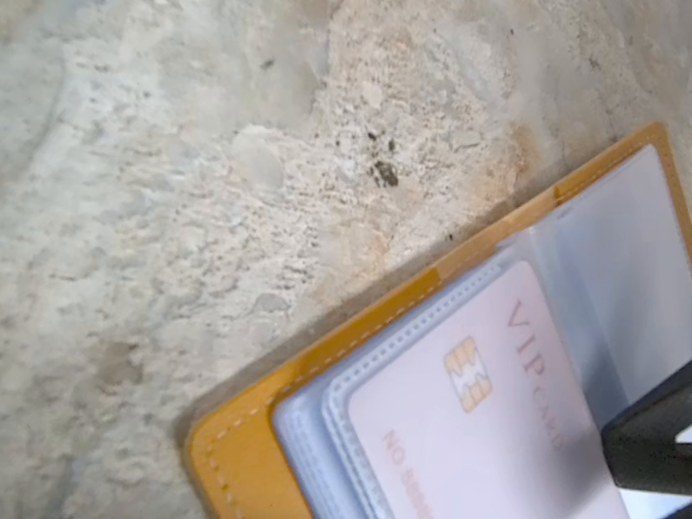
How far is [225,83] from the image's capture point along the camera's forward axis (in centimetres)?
10.2

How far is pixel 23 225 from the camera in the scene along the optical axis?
82 millimetres

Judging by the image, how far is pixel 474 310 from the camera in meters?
0.112

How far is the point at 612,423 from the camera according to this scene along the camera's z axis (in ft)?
0.409

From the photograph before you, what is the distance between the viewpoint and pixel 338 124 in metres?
0.114

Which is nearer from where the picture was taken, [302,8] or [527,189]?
[302,8]

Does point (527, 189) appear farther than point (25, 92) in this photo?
Yes

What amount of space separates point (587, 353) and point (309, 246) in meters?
0.071

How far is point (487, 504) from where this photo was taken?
0.104m

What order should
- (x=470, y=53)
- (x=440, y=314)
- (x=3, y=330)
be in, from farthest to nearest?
1. (x=470, y=53)
2. (x=440, y=314)
3. (x=3, y=330)

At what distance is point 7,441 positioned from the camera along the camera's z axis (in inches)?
3.01

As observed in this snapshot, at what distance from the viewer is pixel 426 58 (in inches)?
5.14

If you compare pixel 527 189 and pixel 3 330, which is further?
pixel 527 189

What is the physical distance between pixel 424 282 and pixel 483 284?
0.012 metres

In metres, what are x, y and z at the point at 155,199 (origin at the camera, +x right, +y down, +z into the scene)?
(-0.029, -0.008, 0.092)

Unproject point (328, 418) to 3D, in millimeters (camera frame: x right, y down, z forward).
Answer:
(-3, 24, 91)

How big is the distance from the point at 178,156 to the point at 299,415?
4.3 centimetres

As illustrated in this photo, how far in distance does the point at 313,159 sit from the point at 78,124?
0.039m

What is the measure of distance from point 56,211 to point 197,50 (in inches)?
1.34

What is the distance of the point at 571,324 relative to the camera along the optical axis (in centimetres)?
12.9

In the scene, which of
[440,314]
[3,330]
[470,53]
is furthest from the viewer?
[470,53]

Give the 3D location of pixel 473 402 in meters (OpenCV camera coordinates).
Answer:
(0.024, 0.025, 0.107)
